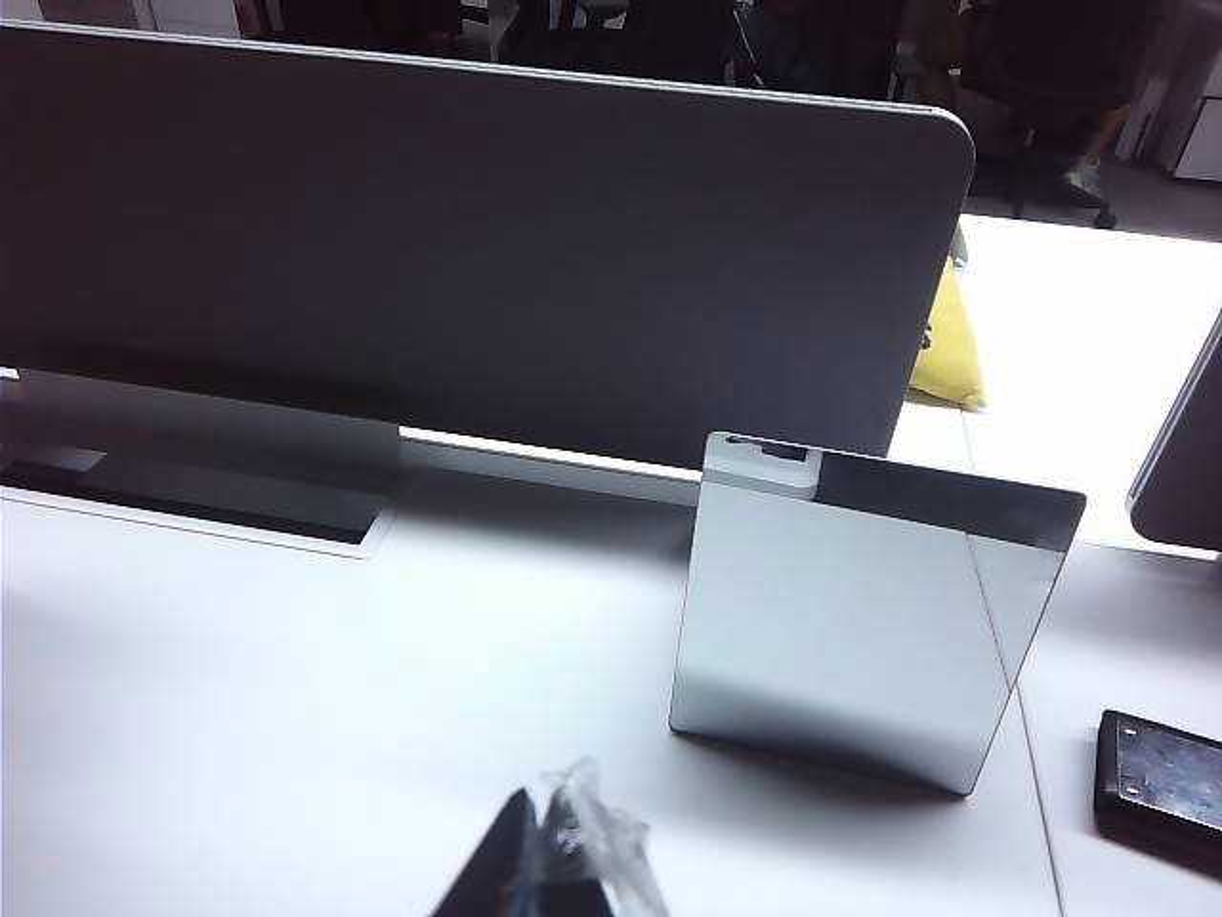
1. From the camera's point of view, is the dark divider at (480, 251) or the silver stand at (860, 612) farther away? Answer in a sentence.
Seen from the camera, of the silver stand at (860, 612) and the dark divider at (480, 251) the further one is the dark divider.
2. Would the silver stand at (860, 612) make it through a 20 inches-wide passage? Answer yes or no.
yes
